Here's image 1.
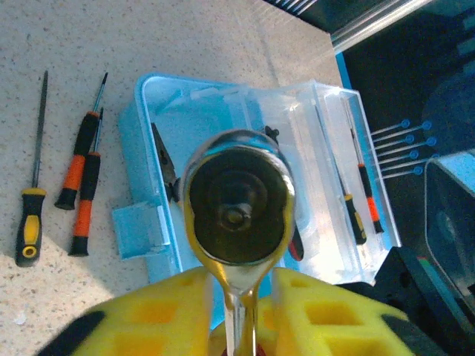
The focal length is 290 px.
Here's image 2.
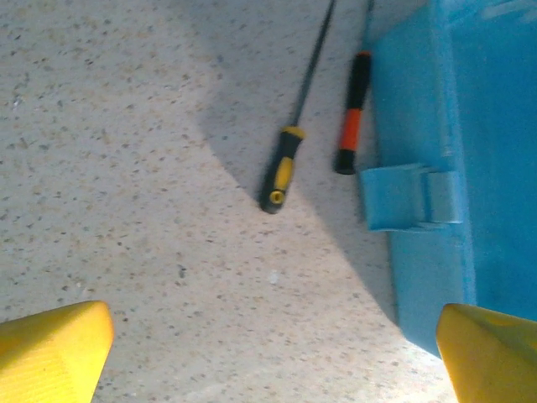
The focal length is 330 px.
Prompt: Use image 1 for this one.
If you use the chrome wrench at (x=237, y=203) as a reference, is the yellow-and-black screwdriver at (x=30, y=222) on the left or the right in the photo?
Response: Left.

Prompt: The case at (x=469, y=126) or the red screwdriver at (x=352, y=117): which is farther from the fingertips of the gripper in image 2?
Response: The case.

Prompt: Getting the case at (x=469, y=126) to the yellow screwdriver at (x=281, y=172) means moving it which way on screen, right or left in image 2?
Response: Left.

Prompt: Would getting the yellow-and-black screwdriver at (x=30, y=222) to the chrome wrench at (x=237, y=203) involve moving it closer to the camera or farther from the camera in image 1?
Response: Closer.

